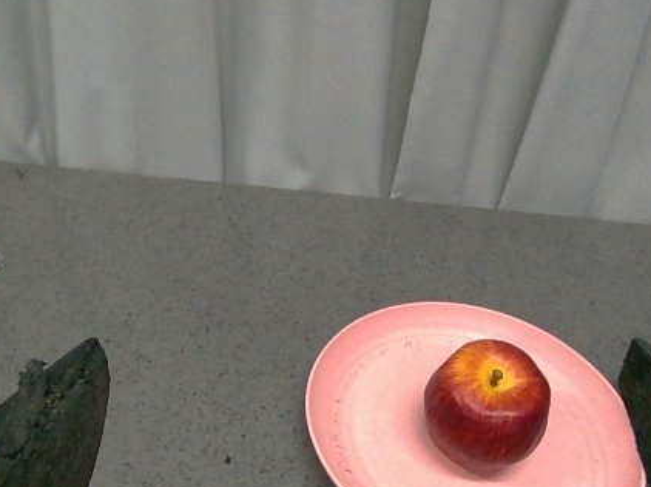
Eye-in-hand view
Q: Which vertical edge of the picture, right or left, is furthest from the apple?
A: Left.
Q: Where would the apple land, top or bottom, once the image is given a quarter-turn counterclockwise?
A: Top.
